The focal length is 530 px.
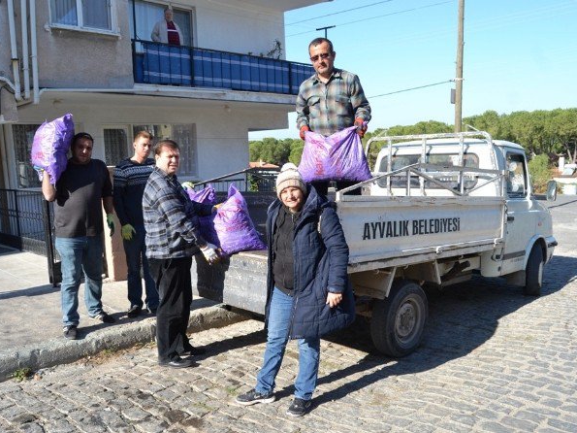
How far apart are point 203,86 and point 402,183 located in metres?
6.26

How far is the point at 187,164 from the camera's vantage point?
13315 mm

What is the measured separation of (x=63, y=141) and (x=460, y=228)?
3848 millimetres

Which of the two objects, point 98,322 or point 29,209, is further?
point 29,209

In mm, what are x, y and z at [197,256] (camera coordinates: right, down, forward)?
(-796, 351, 4665)

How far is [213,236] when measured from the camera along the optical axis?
4567 millimetres

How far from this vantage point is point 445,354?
16.4 ft

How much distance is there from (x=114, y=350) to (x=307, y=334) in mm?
2257

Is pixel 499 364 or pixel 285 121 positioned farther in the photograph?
pixel 285 121

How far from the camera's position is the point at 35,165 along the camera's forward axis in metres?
4.58

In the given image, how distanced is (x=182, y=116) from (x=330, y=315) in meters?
10.1

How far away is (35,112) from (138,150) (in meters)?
5.94

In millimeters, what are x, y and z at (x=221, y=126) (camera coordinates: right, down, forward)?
(-1714, -2298, 13681)

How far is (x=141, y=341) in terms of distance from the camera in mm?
5138

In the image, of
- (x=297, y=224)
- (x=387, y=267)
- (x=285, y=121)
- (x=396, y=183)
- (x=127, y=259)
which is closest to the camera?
(x=297, y=224)

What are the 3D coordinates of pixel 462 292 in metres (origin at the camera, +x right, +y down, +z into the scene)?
(2.46, 1.08, 7.56)

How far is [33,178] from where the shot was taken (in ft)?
34.5

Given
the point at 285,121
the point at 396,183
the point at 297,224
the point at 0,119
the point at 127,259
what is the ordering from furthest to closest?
1. the point at 285,121
2. the point at 0,119
3. the point at 396,183
4. the point at 127,259
5. the point at 297,224

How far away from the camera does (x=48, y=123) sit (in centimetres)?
459

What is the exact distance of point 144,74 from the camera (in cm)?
1059

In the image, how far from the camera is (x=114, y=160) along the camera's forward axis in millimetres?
11941

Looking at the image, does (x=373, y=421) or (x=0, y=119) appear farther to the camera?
(x=0, y=119)

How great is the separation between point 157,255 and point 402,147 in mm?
4384
